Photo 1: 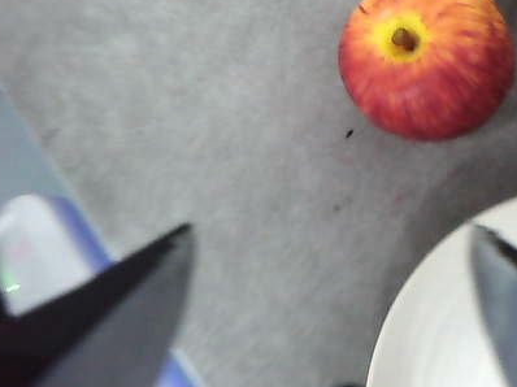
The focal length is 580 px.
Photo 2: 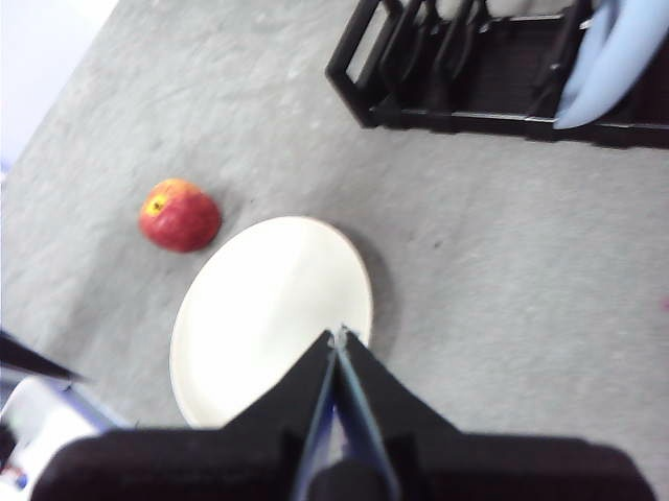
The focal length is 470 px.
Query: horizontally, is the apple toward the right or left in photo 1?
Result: right
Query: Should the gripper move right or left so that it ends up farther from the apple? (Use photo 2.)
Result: right
